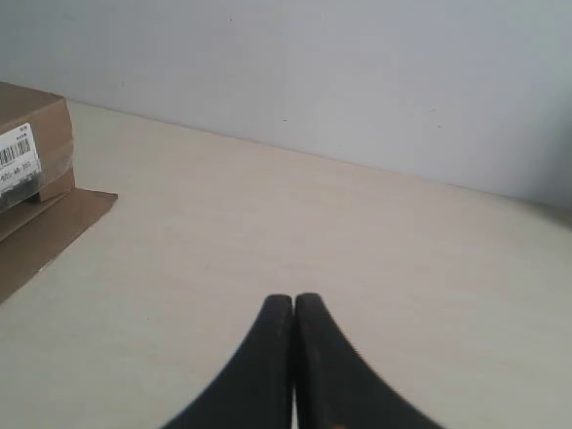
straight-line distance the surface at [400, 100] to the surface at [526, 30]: 161 mm
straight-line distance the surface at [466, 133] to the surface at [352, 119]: 149 mm
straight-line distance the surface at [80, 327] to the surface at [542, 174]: 576 mm
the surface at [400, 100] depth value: 626 mm
